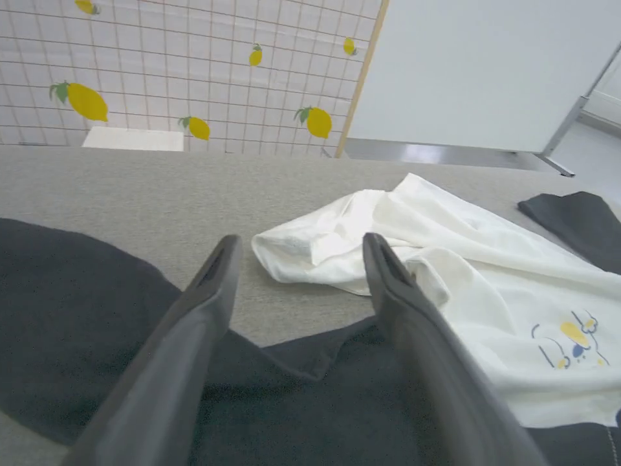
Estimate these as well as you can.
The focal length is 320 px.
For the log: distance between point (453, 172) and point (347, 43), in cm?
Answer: Close to 49.8 cm.
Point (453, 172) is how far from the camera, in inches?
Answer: That's 19.4 in.
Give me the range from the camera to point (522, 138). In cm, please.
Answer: About 147.1 cm.
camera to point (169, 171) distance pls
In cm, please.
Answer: About 32.3 cm.
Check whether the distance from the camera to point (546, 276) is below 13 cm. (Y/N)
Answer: N
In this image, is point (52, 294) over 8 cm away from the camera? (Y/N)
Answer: Y
